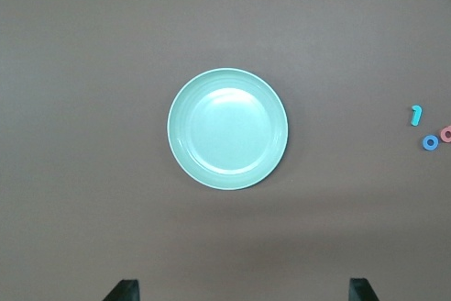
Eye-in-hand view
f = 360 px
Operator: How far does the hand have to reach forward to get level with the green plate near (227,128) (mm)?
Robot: 439 mm
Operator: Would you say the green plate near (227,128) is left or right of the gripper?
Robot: left
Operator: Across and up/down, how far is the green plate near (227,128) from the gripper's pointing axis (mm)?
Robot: 57 mm left / 62 mm up
